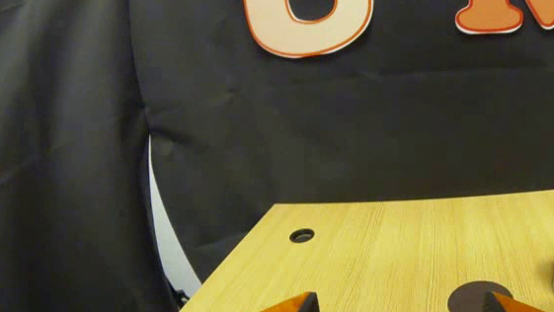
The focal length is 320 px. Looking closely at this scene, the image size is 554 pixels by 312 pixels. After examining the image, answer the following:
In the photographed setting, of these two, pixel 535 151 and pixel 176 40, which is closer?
pixel 535 151

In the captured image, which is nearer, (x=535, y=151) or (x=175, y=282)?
(x=535, y=151)

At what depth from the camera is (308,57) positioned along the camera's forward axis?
0.616m

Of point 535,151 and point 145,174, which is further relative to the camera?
point 145,174

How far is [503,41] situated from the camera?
428mm

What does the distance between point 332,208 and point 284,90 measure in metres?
0.309

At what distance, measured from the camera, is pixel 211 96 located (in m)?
0.753

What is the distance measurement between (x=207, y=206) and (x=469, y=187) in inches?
25.47

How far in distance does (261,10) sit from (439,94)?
424mm

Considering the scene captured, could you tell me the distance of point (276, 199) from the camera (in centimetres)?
80.5

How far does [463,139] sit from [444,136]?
0.130ft

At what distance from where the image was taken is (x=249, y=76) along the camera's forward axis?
69.3 cm

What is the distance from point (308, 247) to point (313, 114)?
30.8 cm

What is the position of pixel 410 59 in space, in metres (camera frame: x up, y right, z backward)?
(0.209, 0.237, -0.527)

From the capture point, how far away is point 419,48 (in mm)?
511

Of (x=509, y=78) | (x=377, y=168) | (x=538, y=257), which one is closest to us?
(x=538, y=257)

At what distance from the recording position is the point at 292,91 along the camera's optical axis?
66.1 cm

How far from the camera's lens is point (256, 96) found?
70.5cm

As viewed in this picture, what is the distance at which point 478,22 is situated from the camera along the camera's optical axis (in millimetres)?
431

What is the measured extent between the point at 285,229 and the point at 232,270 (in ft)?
0.522

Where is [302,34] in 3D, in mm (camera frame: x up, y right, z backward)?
(275, 35, -596)

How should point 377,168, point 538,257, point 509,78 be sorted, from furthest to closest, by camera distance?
point 377,168 > point 509,78 > point 538,257

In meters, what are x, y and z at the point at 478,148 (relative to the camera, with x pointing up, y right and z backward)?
(0.018, 0.394, -0.532)
